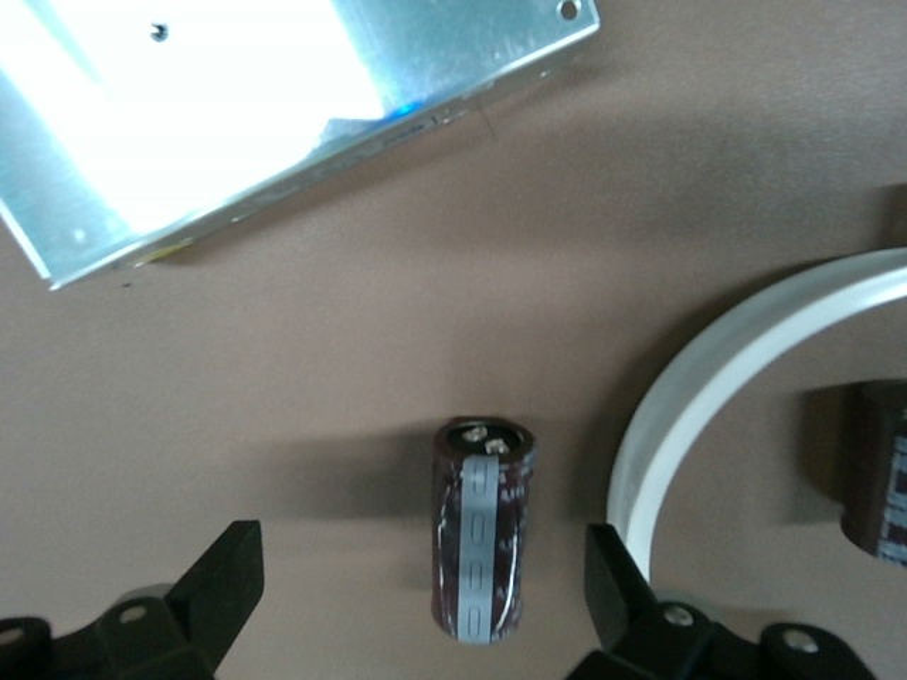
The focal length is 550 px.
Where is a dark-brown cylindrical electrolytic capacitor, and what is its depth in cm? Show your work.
Pixel: (483, 454)
Edges: (477, 644), (486, 418)
Span in pixels = sqrt((486 - 477)^2 + (644 - 418)^2) = 226 px
True span: about 6.7 cm
Depth = focal length * true span / span in pixels = 550 * 6.7 / 226 = 16.3 cm
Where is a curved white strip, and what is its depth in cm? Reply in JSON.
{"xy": [817, 298], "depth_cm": 13.7}
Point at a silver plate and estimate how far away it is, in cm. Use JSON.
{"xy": [159, 119], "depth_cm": 11.2}
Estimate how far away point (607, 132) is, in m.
0.146
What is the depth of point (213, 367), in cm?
16.9
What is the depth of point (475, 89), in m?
0.112
